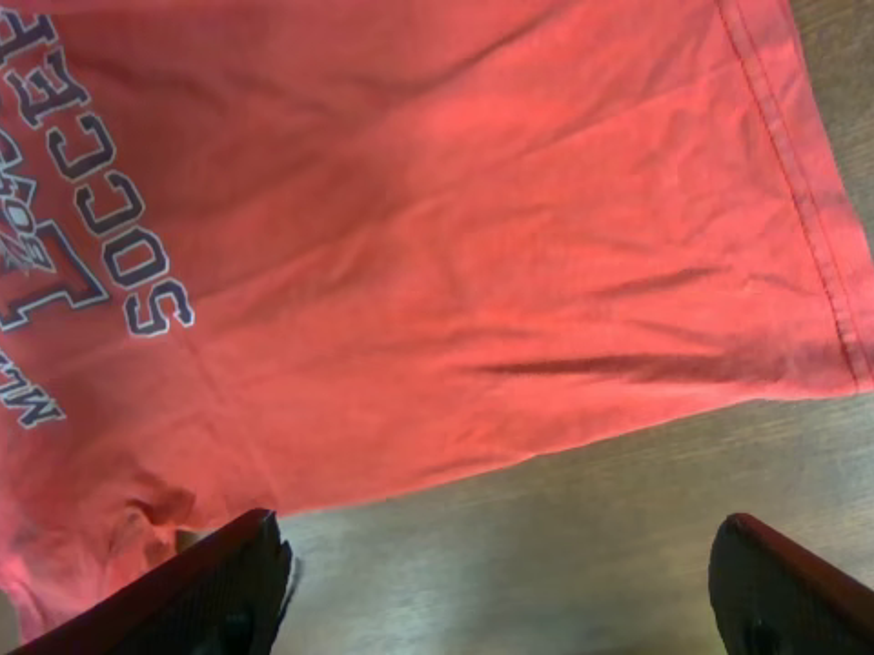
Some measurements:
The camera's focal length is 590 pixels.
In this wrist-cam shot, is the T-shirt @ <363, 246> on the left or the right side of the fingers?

Left.

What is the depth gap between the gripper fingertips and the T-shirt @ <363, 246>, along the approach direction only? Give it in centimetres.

21.9 centimetres.

